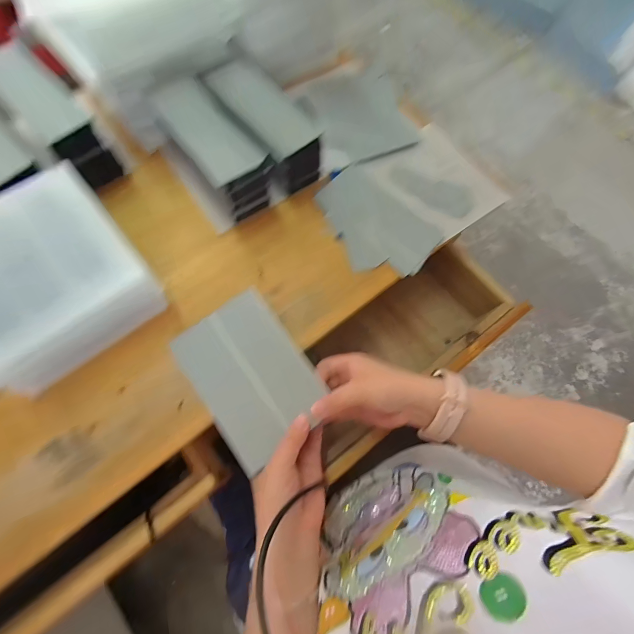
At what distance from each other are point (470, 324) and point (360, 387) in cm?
33.0

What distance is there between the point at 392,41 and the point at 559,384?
1761 mm

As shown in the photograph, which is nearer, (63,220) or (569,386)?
(63,220)

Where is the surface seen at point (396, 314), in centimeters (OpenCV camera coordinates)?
(13.3, -0.4, 55.3)

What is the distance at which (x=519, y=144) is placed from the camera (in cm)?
151.9

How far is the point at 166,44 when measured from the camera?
14.63 inches

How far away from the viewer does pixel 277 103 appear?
1.247 feet

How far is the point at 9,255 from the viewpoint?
299 mm

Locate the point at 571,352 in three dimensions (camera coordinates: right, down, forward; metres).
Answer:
(0.934, 0.132, 1.218)

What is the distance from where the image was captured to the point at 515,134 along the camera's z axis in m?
1.51

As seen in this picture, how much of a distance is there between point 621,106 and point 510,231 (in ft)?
3.17

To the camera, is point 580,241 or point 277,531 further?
point 580,241

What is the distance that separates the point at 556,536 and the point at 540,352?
48.62 inches

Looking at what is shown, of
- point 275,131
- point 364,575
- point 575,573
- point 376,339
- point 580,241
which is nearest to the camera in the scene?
point 575,573

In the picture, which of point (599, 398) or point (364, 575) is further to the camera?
point (599, 398)

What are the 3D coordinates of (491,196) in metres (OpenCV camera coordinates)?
(0.227, -0.157, 0.432)

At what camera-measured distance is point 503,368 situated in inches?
47.01

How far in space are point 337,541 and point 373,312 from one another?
0.32 m

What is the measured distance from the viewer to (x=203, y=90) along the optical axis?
376 millimetres

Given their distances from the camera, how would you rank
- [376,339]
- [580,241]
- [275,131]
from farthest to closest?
[580,241] > [376,339] > [275,131]

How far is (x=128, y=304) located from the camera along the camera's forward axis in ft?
1.10

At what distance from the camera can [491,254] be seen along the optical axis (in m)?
1.37

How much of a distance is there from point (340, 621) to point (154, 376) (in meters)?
0.26
